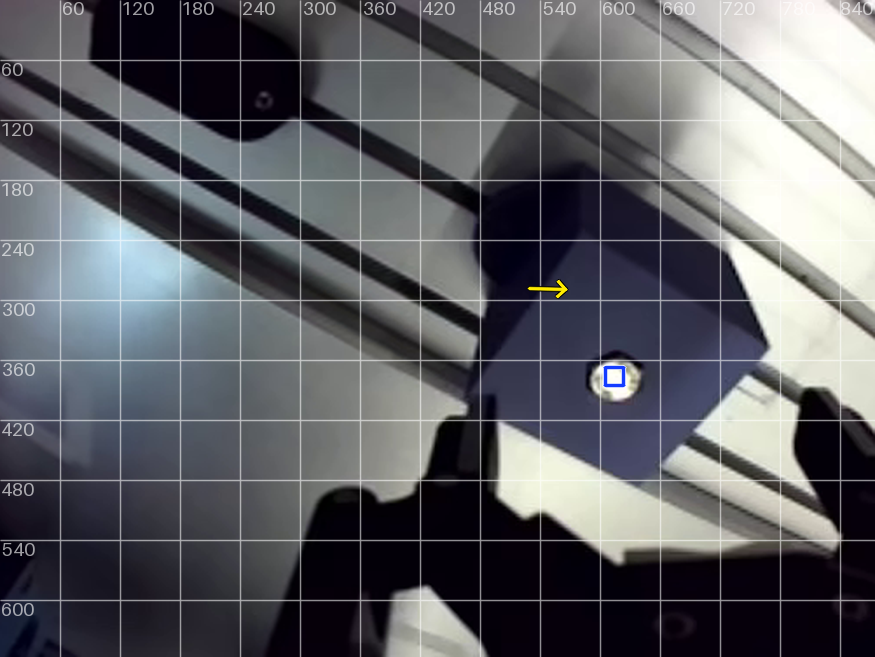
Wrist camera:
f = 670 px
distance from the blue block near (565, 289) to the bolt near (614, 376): 35 millimeters
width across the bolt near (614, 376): 18 millimeters
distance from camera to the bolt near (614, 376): 217 millimeters
